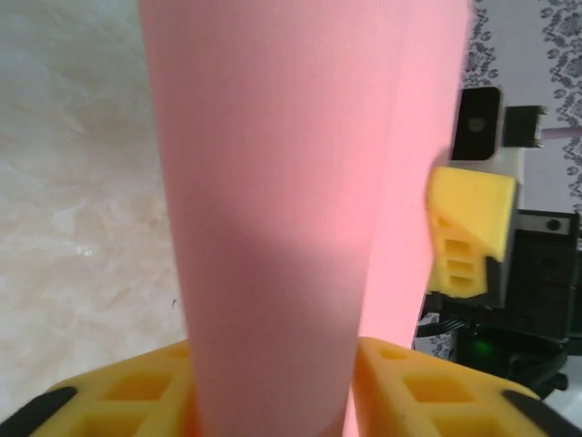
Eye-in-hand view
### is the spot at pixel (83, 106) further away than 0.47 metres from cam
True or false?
false

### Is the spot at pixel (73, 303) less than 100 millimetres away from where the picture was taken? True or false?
false

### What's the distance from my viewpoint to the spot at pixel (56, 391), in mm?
62 millimetres

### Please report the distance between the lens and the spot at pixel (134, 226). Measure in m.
0.259 metres

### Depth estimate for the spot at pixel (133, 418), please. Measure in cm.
5.8 centimetres

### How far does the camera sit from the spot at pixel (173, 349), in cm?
8.0 centimetres

